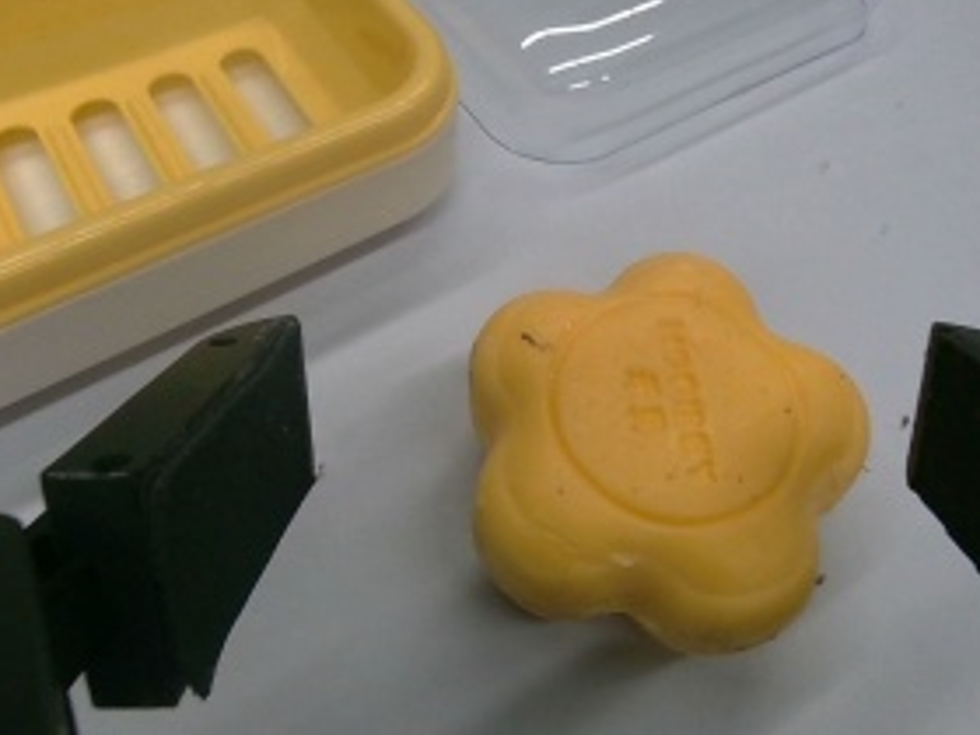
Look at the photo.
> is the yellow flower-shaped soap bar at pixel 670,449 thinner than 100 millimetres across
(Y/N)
Y.
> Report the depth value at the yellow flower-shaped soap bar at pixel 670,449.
107 millimetres.
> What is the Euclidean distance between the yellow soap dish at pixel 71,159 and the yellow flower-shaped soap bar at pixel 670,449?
I get 141 millimetres.
